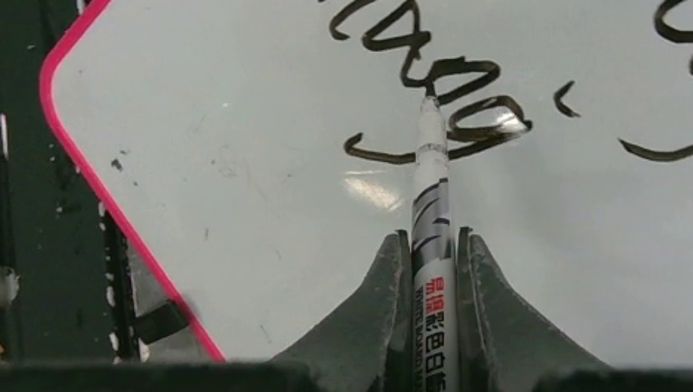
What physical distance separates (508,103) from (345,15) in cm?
6.3

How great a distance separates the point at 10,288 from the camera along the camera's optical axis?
317mm

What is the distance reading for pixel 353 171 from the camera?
23.4 centimetres

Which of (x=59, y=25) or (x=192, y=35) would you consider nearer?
(x=192, y=35)

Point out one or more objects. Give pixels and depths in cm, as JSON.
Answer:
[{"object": "white marker", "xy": [431, 195], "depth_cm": 14.7}, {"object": "whiteboard", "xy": [236, 115], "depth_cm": 25.1}]

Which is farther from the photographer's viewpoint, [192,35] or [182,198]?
[182,198]

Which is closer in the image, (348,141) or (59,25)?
(348,141)

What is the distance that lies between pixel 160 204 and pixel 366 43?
119 millimetres

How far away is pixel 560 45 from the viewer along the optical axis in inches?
7.33

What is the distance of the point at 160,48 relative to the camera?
0.847 ft

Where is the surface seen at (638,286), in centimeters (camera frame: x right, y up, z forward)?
(9.5, -3.0, 19.6)

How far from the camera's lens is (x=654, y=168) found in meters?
0.183

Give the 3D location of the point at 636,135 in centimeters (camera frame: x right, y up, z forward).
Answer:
(8.8, 1.9, 18.3)

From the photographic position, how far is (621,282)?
0.198 metres

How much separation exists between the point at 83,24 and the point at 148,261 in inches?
4.01

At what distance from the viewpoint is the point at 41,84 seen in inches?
11.52

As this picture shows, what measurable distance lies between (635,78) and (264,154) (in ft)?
0.450

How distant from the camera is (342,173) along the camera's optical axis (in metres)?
0.236
